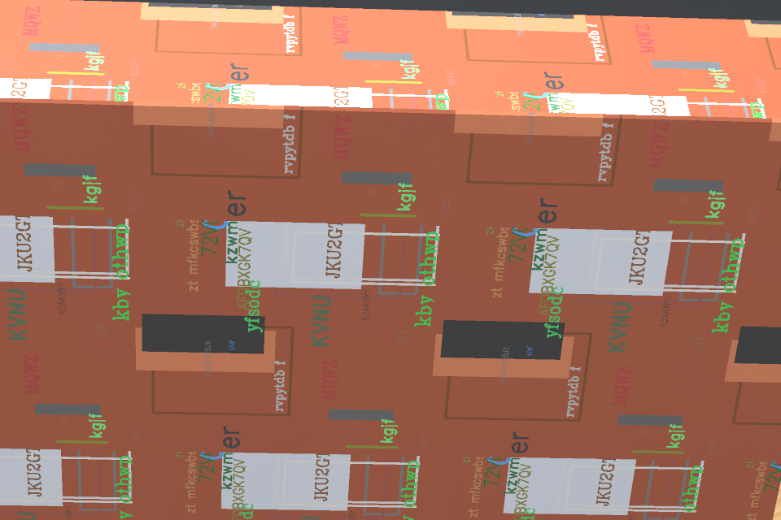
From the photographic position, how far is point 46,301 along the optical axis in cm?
70.1

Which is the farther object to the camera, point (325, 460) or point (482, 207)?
point (325, 460)

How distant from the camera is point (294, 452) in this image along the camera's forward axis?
0.740 metres

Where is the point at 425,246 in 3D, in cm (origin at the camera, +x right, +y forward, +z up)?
(1.0, 69.4, 0.4)

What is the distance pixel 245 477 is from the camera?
74.6 cm

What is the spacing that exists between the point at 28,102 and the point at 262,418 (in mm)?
130

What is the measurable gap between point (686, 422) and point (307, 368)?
0.386 feet

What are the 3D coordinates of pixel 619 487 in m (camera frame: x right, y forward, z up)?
(0.071, 0.755, -0.071)

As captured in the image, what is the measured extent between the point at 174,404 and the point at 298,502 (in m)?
0.055

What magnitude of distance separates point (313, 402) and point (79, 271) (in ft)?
0.276

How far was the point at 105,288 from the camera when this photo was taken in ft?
2.293

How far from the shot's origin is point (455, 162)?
26.62 inches

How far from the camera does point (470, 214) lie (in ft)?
2.256

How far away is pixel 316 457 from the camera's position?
0.742m

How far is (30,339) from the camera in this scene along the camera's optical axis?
709 mm

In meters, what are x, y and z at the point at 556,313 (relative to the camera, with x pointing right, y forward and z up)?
(0.049, 0.711, -0.016)

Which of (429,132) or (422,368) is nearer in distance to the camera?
(429,132)

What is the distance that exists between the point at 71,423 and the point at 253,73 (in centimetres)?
12.9

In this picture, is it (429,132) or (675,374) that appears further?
(675,374)

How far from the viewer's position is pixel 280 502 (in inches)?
29.65

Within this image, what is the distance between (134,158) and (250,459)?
11.7 cm
